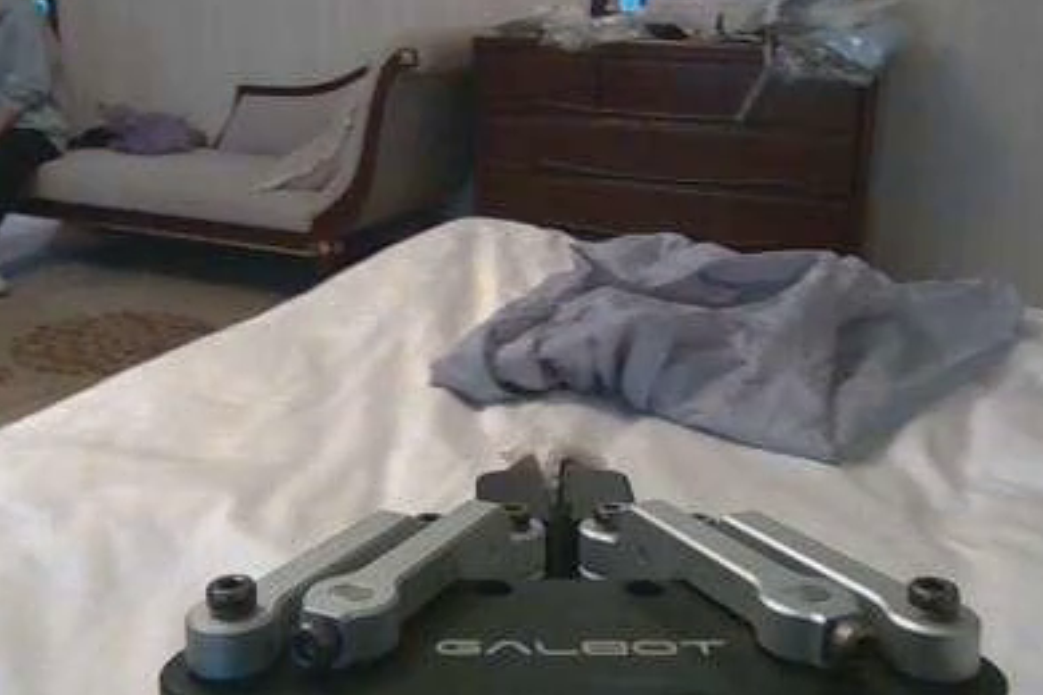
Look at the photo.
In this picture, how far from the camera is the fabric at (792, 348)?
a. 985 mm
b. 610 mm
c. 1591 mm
a
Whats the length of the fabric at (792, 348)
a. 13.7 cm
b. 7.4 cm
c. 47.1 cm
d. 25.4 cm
c
